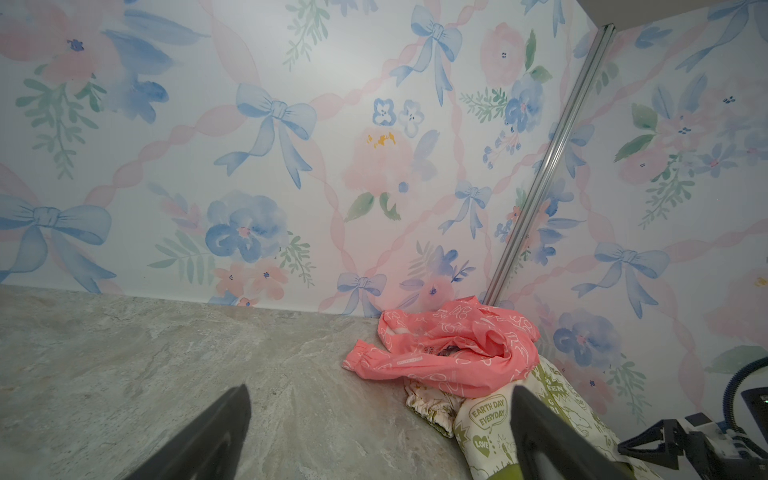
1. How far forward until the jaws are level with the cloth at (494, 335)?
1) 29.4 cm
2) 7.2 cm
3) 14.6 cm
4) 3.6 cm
1
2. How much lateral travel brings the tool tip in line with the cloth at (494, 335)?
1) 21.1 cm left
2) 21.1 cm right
2
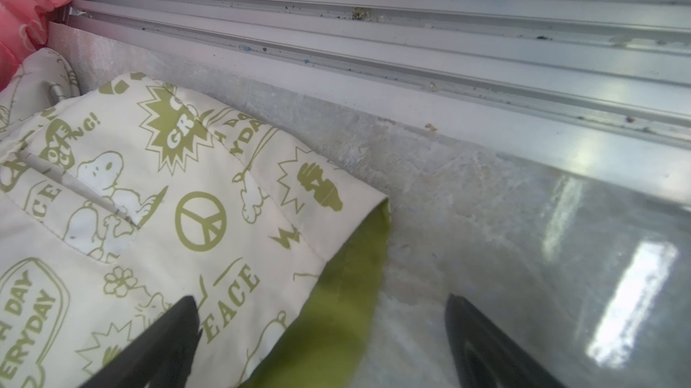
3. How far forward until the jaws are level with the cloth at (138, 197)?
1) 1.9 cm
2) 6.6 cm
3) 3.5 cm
2
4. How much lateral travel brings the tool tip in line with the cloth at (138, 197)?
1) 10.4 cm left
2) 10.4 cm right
1
